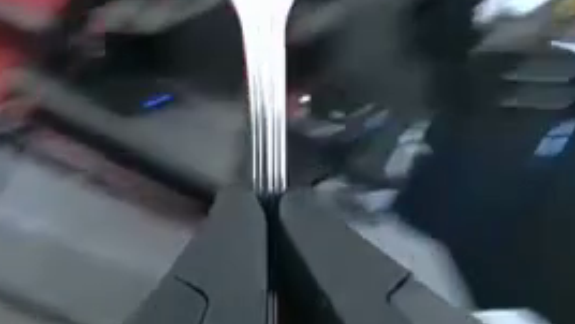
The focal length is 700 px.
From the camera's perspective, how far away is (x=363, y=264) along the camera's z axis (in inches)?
3.11

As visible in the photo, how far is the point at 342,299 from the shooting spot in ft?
0.239

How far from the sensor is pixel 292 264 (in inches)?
3.46

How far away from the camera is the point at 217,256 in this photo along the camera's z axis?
0.080m

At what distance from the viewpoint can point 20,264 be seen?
2.301 meters

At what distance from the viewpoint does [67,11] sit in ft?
3.196

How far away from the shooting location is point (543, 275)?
3220mm
